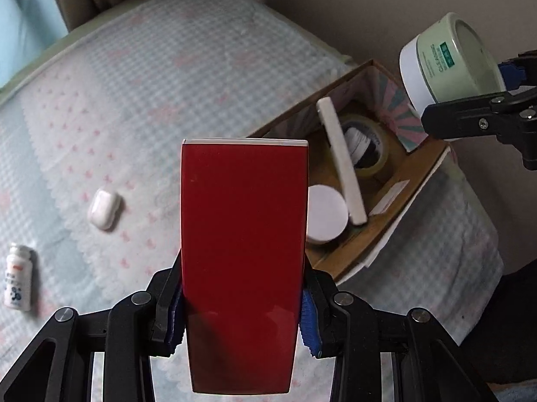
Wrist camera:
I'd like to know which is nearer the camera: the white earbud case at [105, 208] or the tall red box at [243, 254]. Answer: the tall red box
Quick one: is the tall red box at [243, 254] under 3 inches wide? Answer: yep
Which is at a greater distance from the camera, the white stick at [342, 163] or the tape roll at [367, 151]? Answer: the tape roll
